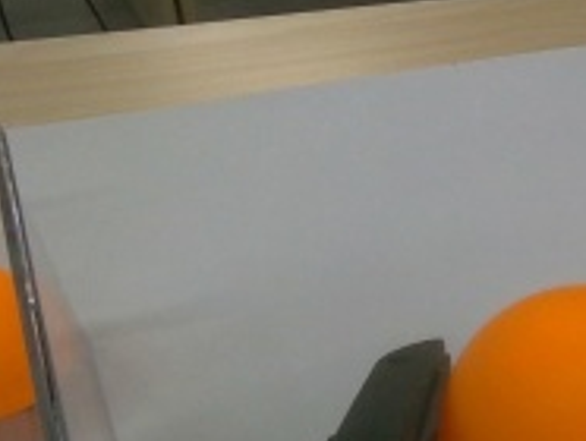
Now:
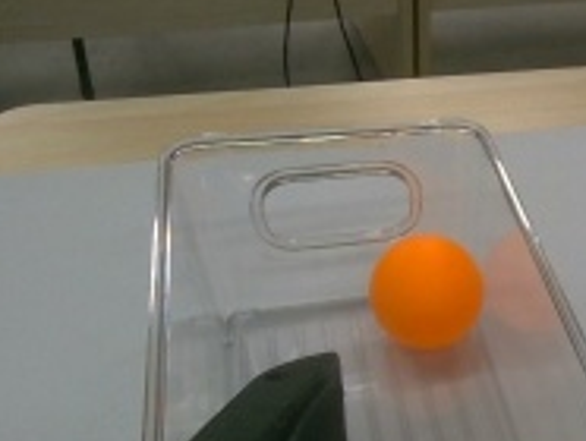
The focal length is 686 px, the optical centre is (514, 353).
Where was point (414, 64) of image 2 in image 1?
[176, 9]
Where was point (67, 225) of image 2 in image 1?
out of view
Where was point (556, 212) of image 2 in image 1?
[219, 203]
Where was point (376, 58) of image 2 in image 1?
[132, 2]
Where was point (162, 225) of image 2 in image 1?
out of view
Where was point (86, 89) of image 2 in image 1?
out of view
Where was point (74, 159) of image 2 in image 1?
out of view
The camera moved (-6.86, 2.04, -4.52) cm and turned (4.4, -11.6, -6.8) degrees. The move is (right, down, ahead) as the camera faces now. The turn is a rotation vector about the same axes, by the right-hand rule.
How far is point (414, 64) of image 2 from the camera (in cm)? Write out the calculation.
Same point in image 1: (176, 9)
Lens distortion: small
Corrected for the turn = (176, 9) rotated by (-4.4, 11.6, 6.8) degrees = (378, 67)
Parallax in x = 378 − 414 = -36 px
Pixels from centre = 378 − 514 = -136 px
Depth = (focal length × move right − pixels from centre × move ahead) / parallax = (686 × (-6.86) − (-136) × (-4.52)) / (-36) = (-4705.96 − 614.72) / (-36) = -5320.68 / (-36) = 147.8 cm
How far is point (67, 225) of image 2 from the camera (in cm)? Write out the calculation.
Same point in image 1: out of view, so can't triangulate
Depth by eye ≈ 28.2 cm
